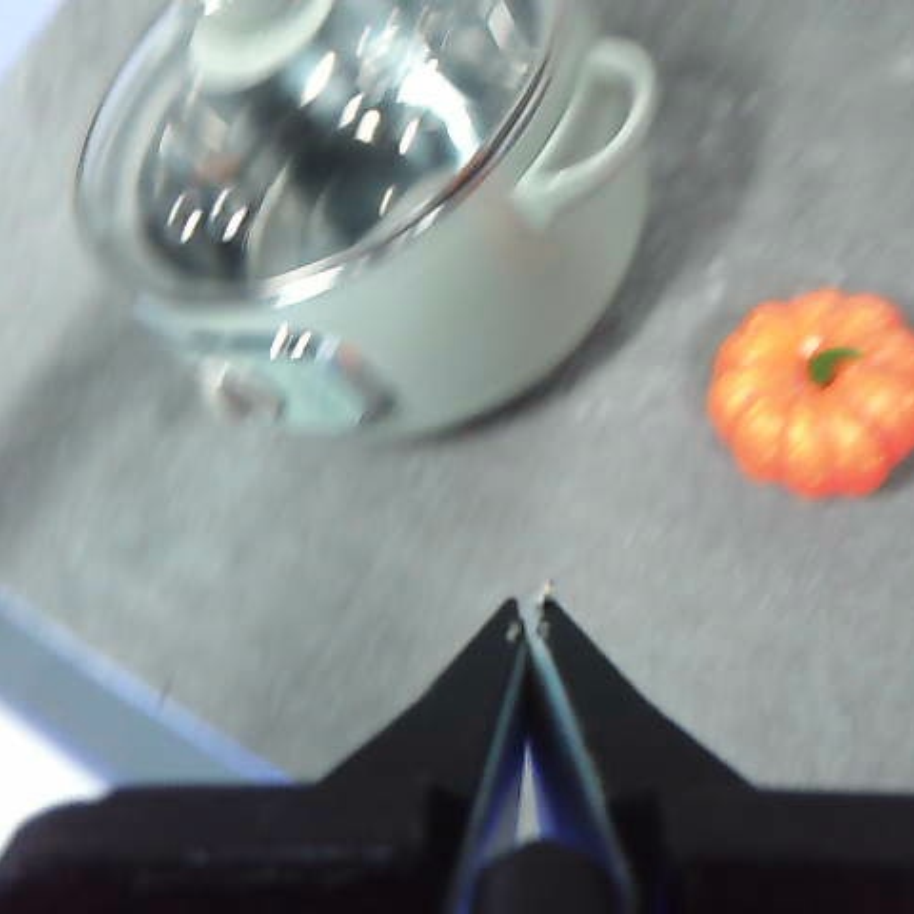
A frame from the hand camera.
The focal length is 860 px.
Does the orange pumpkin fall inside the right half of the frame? Yes.
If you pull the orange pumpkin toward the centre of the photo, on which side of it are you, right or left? Left.
